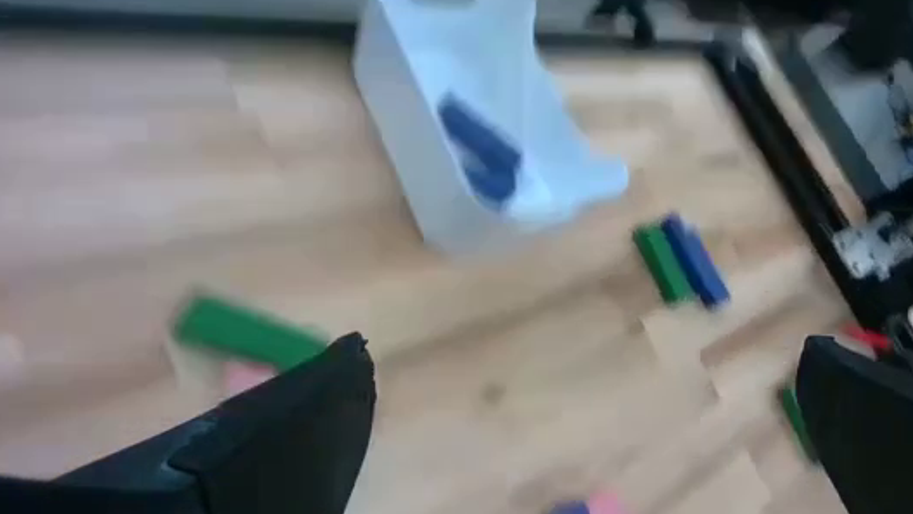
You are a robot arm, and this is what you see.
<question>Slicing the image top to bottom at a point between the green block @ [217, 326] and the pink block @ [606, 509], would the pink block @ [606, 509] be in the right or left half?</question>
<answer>right</answer>
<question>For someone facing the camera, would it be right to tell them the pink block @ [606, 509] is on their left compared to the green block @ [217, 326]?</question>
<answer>yes</answer>
